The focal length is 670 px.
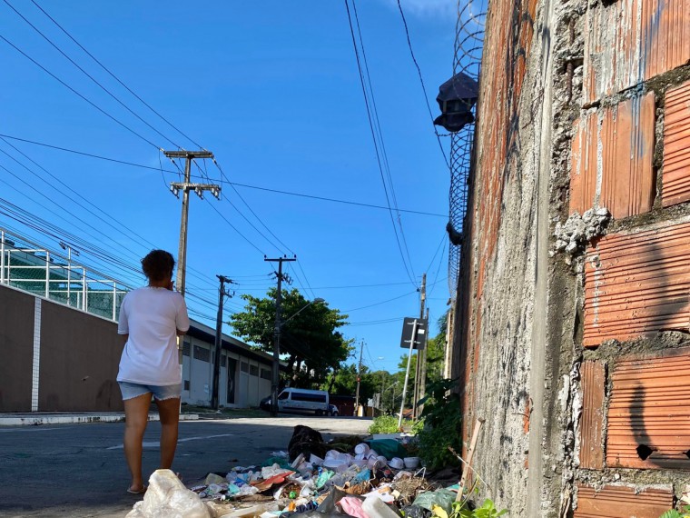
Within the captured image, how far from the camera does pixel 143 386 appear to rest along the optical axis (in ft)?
14.5

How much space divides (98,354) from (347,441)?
68.6ft

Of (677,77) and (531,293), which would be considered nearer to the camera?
(677,77)

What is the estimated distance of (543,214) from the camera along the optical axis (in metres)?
2.16

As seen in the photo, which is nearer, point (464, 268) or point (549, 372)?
point (549, 372)

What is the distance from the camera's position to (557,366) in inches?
77.6

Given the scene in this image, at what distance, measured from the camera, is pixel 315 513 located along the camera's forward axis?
2986 millimetres

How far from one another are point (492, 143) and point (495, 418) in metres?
1.88

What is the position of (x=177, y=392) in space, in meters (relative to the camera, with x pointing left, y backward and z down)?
(1.15, -4.57, 0.91)

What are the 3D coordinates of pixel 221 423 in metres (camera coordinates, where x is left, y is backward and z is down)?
(3.29, -17.86, 4.41)

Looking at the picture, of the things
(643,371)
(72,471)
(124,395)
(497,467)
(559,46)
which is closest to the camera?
(643,371)

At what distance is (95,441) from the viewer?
28.3 ft

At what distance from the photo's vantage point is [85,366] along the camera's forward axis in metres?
24.5

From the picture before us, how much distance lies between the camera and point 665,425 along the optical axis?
5.49 ft

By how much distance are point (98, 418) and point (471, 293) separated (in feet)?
51.4

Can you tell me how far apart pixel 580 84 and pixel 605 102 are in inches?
6.2

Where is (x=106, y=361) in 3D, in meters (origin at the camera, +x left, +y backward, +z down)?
(9.43, -26.41, 4.04)

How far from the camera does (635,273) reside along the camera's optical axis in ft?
5.93

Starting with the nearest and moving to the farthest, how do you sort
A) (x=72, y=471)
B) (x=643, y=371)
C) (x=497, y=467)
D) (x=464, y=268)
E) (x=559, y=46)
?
(x=643, y=371), (x=559, y=46), (x=497, y=467), (x=72, y=471), (x=464, y=268)

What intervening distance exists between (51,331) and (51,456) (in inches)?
672

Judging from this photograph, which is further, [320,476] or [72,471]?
[72,471]

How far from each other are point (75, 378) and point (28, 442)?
54.9 feet

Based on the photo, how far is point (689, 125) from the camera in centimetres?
171
